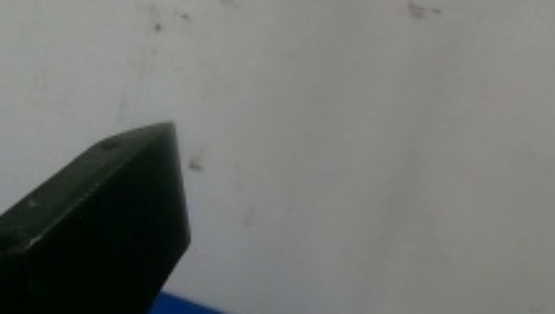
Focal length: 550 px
Give me the range from the camera to the surface at column 460, row 297. Somewhere near 27.7 cm.
Hey, which is nearer the camera, the surface at column 8, row 149 or the surface at column 470, row 247? Should be the surface at column 470, row 247.
How far is the surface at column 194, row 96 from where the picture was taken? 30.2 cm.
depth of the surface at column 317, row 144 28.6 cm.
Camera-to-surface at column 408, row 212 range? That's 27.7 cm.
distance from camera to the surface at column 483, row 149? The surface at column 483, row 149 sits about 25.9 cm away.
How far does the surface at column 483, row 149 sit from the surface at column 8, row 149? Roughly 26.8 cm in a straight line.
